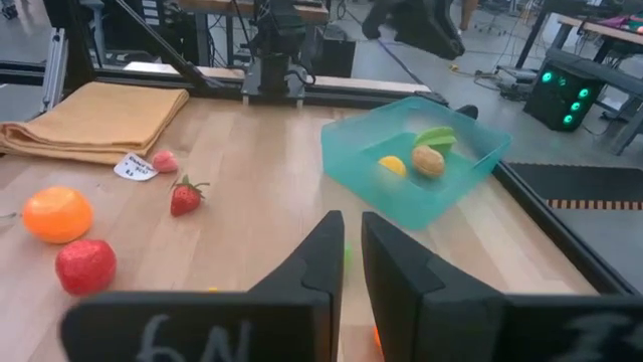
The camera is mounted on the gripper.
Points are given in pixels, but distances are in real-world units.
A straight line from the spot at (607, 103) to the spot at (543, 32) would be 42.3 inches long.
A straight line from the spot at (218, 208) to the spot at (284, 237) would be 3.7 inches long.
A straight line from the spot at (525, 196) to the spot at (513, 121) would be 110.2 inches long.
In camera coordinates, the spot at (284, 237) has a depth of 14.6 inches.
